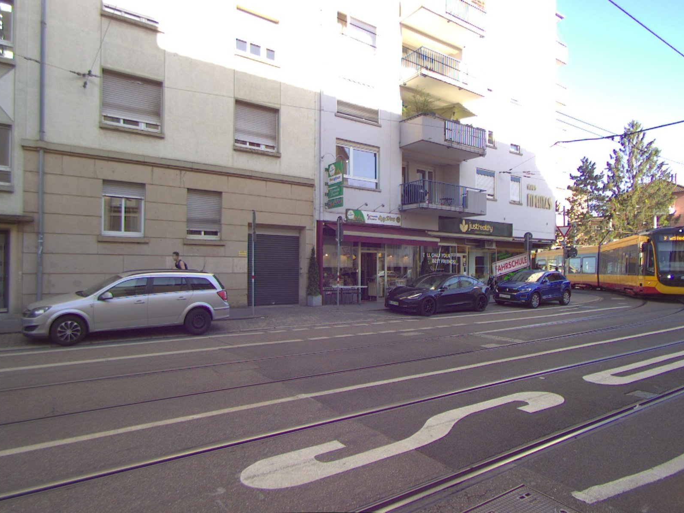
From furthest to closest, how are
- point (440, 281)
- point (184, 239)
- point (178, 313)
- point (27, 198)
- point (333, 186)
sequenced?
point (440, 281), point (333, 186), point (184, 239), point (27, 198), point (178, 313)

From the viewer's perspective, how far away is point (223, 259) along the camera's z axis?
1452cm

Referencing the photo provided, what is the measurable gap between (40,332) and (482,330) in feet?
31.3

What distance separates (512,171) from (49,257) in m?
22.5

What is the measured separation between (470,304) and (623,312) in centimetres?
484

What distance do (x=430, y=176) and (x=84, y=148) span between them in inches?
625

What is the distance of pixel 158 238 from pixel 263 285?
13.6 feet

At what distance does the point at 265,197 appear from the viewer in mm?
15467

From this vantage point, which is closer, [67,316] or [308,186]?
[67,316]

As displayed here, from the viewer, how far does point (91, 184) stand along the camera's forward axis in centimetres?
1225

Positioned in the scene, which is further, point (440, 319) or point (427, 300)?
point (427, 300)

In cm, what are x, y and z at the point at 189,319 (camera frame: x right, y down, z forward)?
(-371, 147, 1012)

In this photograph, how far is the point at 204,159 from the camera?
1418 centimetres

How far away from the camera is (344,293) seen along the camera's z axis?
59.1 feet

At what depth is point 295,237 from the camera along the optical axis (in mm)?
16572

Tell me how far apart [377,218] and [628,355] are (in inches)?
479

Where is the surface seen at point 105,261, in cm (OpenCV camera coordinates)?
(-709, 15, 1246)

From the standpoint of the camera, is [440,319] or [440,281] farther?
[440,281]

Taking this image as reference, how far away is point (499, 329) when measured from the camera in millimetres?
9895

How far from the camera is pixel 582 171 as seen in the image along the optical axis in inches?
2361

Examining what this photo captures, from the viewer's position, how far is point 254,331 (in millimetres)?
10117

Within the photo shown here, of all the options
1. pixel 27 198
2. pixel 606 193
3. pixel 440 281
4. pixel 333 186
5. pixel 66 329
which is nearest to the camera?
pixel 66 329

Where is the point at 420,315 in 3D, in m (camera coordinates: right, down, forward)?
(2.51, 1.84, 13.62)
